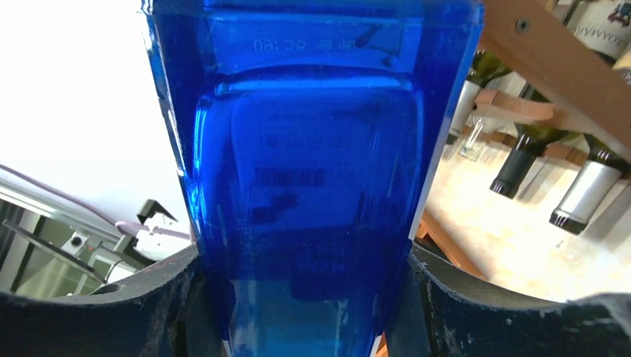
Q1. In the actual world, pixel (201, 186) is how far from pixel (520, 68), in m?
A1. ~0.201 m

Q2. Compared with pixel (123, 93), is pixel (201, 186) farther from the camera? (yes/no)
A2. no

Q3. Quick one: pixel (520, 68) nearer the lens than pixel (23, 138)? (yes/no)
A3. yes

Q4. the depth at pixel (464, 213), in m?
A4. ~0.482 m

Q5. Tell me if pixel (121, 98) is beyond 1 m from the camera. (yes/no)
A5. no

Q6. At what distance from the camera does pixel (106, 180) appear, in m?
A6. ~0.836 m

